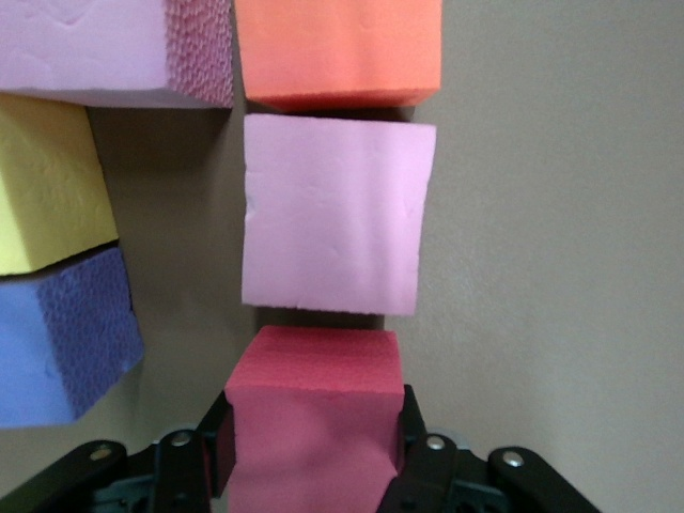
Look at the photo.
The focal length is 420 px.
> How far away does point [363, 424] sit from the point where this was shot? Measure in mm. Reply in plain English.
Roughly 135 mm from the viewpoint.
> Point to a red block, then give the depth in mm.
[312, 412], 135 mm
